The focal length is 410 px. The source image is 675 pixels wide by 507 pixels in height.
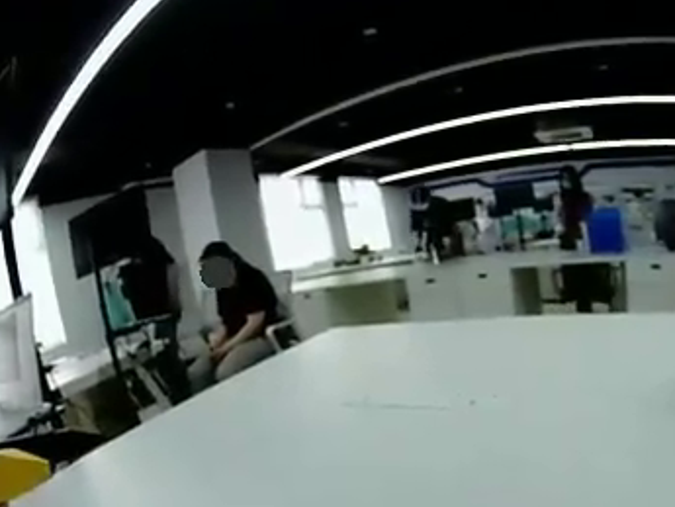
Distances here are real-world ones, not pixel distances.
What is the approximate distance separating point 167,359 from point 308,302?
1.129 m

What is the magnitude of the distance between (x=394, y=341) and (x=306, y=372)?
0.855ft

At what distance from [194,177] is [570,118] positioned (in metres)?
4.028

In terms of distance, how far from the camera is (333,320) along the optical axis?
3025mm

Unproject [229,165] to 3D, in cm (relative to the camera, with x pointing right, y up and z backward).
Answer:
(-98.0, 84.2, -367.3)

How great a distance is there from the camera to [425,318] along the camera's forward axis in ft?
8.450

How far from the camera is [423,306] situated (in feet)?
8.472

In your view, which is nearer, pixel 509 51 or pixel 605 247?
pixel 605 247

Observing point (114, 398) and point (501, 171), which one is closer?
point (114, 398)

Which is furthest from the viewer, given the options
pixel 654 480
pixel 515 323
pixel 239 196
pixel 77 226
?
pixel 239 196

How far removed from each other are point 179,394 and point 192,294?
1.546 meters

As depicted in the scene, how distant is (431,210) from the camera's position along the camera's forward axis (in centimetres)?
325.6

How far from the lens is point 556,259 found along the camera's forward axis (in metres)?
2.349

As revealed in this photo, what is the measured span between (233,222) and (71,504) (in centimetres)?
321.5

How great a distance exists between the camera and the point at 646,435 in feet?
1.141

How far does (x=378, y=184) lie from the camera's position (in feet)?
16.870

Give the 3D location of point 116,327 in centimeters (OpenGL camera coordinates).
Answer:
(-113.2, -30.5, -187.7)

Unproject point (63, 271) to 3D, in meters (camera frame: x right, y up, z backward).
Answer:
(-2.517, 0.023, -3.229)

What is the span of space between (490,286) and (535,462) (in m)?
2.140

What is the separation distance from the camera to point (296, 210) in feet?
15.395

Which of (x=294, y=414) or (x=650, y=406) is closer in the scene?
(x=650, y=406)

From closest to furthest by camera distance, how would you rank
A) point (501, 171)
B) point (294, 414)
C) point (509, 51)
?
point (294, 414)
point (509, 51)
point (501, 171)

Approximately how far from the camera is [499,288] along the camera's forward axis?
2361 millimetres
